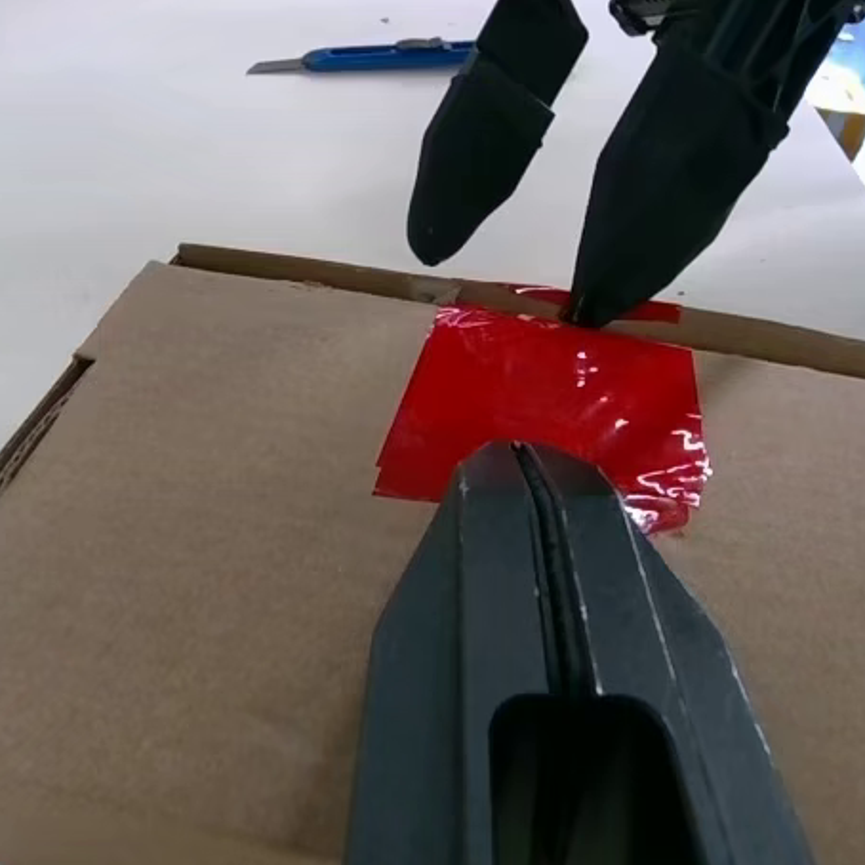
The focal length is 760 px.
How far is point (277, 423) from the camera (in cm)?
11.3
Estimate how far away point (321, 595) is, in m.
0.092
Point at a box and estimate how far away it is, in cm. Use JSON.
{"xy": [109, 675], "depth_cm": 8.5}
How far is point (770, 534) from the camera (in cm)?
10.4
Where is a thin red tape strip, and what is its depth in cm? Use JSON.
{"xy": [612, 399], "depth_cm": 12.1}
